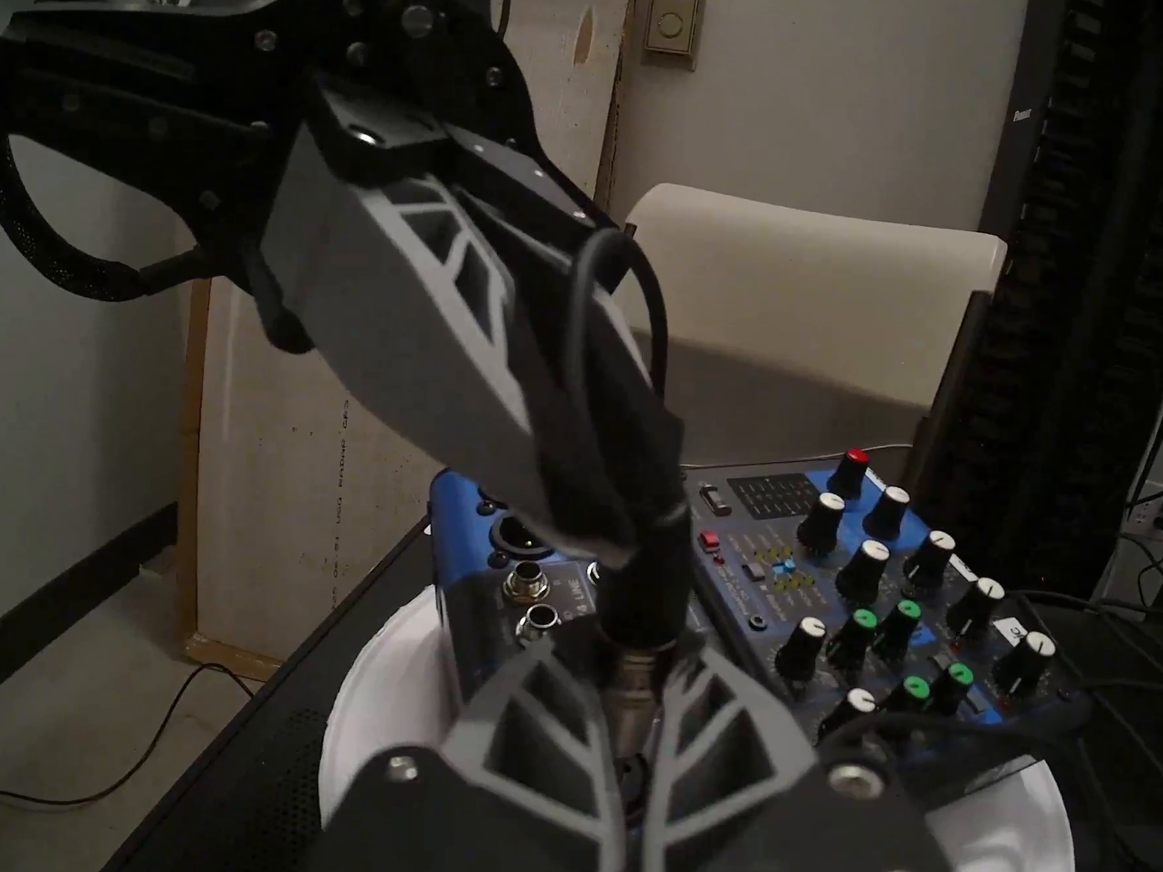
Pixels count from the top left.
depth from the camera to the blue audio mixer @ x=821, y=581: 21.9 cm
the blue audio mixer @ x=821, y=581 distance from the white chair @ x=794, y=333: 61.3 cm
